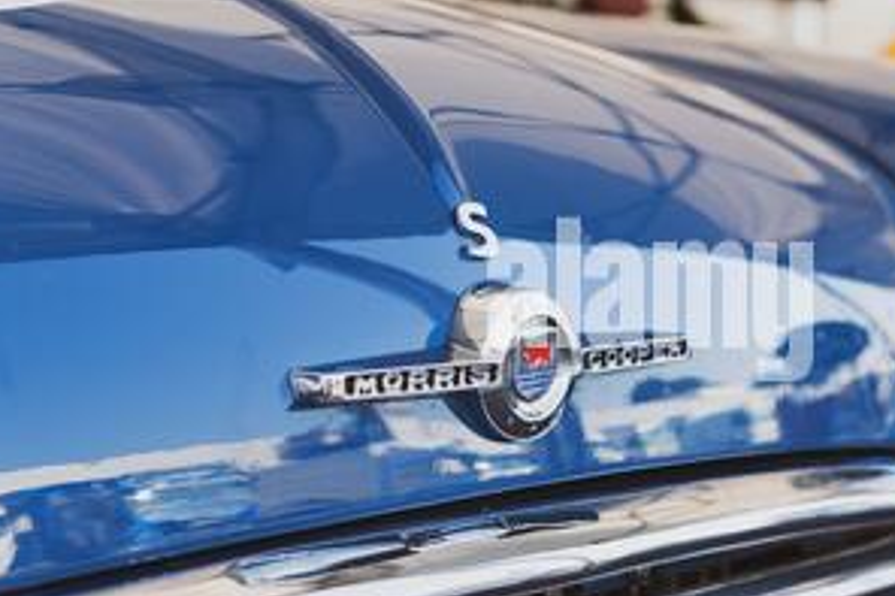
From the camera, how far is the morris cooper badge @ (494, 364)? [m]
1.093

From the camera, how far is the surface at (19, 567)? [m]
0.988

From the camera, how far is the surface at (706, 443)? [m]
1.196

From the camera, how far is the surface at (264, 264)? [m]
1.051

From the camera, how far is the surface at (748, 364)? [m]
1.213

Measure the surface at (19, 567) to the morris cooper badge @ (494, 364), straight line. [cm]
21.1

